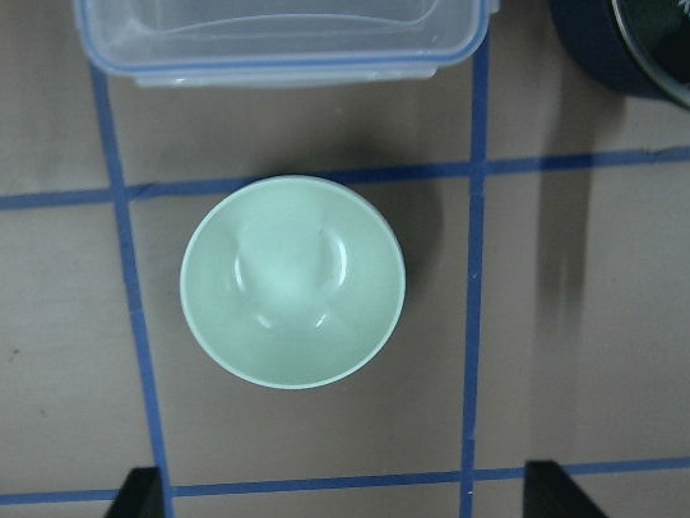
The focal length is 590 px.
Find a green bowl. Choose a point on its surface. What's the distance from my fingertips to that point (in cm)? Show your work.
Where the fingertips would meet: pixel (339, 476), depth ≈ 16.0 cm
Green bowl: pixel (291, 274), depth ≈ 40.9 cm
Forward = object depth - fingertip depth = 40.9 - 16.0 = 24.9 cm
Right of the fingertips ≈ -1.5 cm
Down from the fingertips ≈ -4.9 cm
Total distance = sqrt(forward^2 + right^2 + down^2) = sqrt(24.9^2 + (-1.5)^2 + (-4.9)^2) = 25.4 cm
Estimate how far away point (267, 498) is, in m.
0.471
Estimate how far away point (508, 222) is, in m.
0.399
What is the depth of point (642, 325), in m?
0.420
